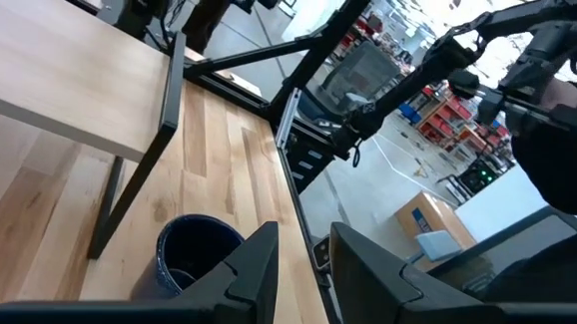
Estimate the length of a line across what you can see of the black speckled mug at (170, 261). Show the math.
Actual size ≈ 11.0 cm
Edges: (131, 295), (220, 220)
Apparent size = √((220 - 131)² + (295 - 220)²) = 116 px
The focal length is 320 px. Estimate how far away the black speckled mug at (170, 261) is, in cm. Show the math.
Depth = focal length × actual size / apparent size = 320 × 11.0 / 116 = 30.3 cm
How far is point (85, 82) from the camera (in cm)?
25.9
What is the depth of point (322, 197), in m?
2.583
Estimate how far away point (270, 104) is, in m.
0.818
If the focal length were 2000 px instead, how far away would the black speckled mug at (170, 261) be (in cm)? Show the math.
Depth = focal length × actual size / apparent size = 2000 × 11.0 / 116 = 189.7 cm
